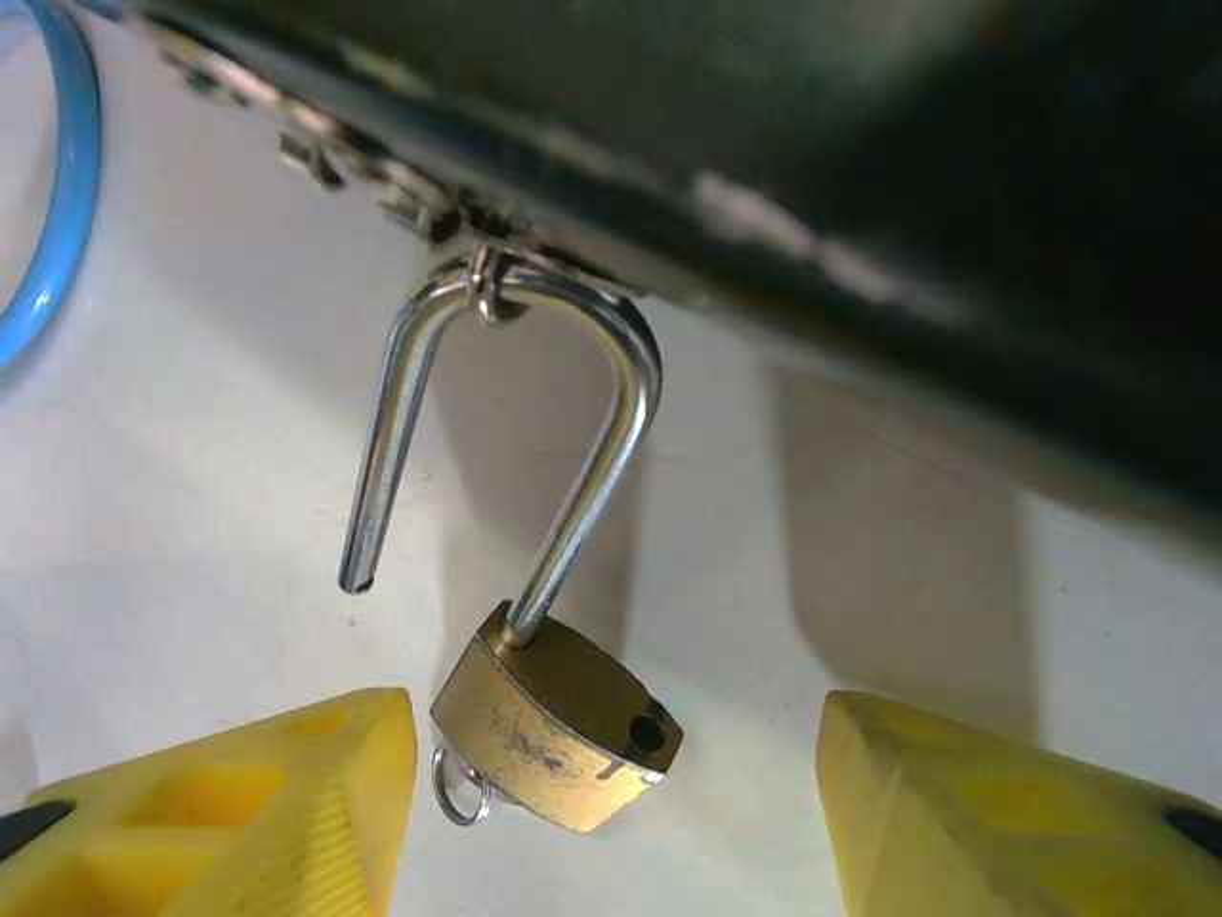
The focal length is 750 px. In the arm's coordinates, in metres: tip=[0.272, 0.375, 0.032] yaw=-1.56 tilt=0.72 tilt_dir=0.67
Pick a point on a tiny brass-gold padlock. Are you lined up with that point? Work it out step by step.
Tiny brass-gold padlock: pixel (554, 726)
Going straight down, the gripper lands at: (618, 726)
Error right in the image ~ -0.006 m
Error up in the image ~ 0.001 m
Image right, in the arm's axes = (cos(yaw), sin(yaw)) = (cos(-1.56), sin(-1.56)) = (0.011, -1.000)
Image up, in the arm's axes = (-sin(yaw), cos(yaw)) = (1.000, 0.011)
Move = error right * image right + error up * image up = -0.006 * (0.011, -1.000) + 0.001 * (1.000, 0.011) = (0.001, 0.006) m
Goal = tip + move = (0.272, 0.375) + (0.001, 0.006) = (0.273, 0.381) m
Distance to move = sqrt(0.001**2 + 0.006**2) = 0.006 m
Lined up (within 0.02 m)? 0.006 < 0.02, so yes
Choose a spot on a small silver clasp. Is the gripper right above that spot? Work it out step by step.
Small silver clasp: pixel (493, 287)
Going straight down, the gripper lands at: (618, 726)
Error right in the image ~ 0.008 m, ignoring height (the point only appears left of the landing spot because of the viewpoint)
Error up in the image ~ 0.044 m
Image right, in the arm's axes = (cos(yaw), sin(yaw)) = (cos(-1.56), sin(-1.56)) = (0.011, -1.000)
Image up, in the arm's axes = (-sin(yaw), cos(yaw)) = (1.000, 0.011)
Move = error right * image right + error up * image up = 0.008 * (0.011, -1.000) + 0.044 * (1.000, 0.011) = (0.044, -0.008) m
Goal = tip + move = (0.272, 0.375) + (0.044, -0.008) = (0.316, 0.367) m
Distance to move = sqrt(0.044**2 + (-0.008)**2) = 0.045 m
Lined up (within 0.02 m)? 0.045 >= 0.02, so no
